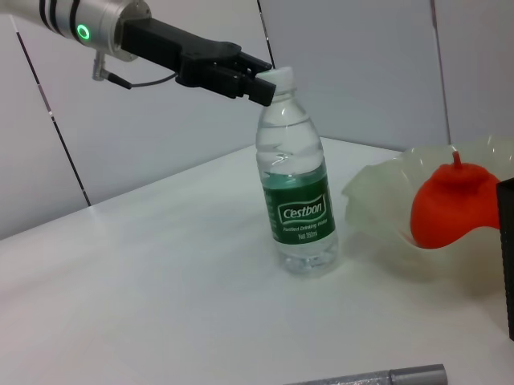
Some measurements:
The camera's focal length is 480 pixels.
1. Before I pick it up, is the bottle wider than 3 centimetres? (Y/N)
Y.
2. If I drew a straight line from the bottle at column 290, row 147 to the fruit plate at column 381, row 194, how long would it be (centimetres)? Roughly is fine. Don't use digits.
Twelve centimetres.
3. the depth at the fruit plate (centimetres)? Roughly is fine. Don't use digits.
Forty-nine centimetres.
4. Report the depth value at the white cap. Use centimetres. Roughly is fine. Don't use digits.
Forty-one centimetres.
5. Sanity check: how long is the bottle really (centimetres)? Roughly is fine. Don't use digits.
Nineteen centimetres.
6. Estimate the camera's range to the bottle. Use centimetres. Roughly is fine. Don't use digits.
Forty-two centimetres.
